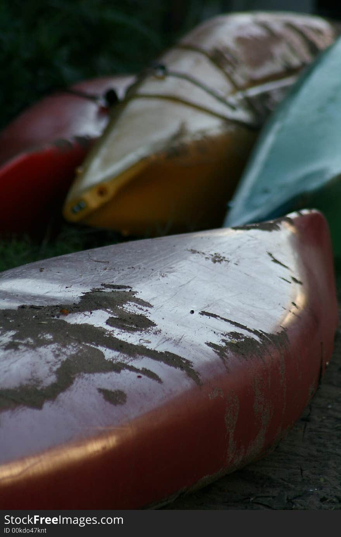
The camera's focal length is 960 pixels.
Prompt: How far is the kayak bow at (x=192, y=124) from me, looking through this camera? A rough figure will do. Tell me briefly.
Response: The kayak bow at (x=192, y=124) sits about 3.6m away.

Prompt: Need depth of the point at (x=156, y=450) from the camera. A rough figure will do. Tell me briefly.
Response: About 2.1m.

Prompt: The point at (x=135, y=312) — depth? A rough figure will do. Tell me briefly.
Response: Estimated at 2.3m.

